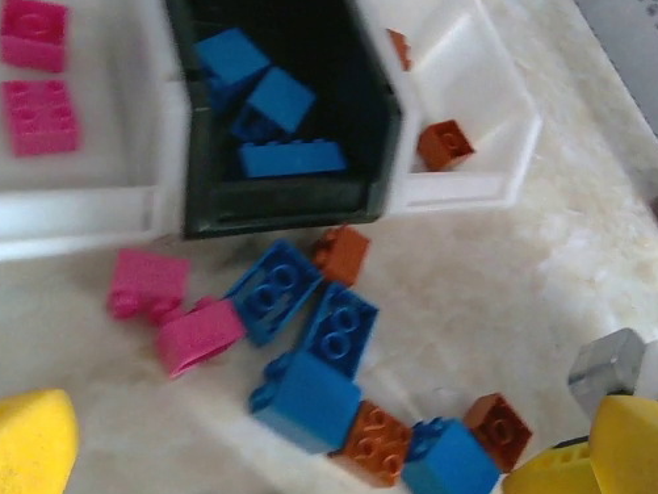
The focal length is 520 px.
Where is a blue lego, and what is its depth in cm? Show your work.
Position in the image: (306, 401)
Endpoints: (264, 374), (348, 428)
Apparent size = √((348 - 264)² + (428 - 374)²) = 100 px
True size ≈ 4.8 cm
Depth = focal length × true size / apparent size = 520 × 4.8 / 100 = 25.0 cm
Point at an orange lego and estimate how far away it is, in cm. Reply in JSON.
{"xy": [493, 421], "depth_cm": 29.3}
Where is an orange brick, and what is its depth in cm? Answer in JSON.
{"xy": [444, 147], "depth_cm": 37.9}
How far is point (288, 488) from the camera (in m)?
0.249
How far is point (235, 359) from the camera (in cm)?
26.5
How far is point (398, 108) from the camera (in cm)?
28.6
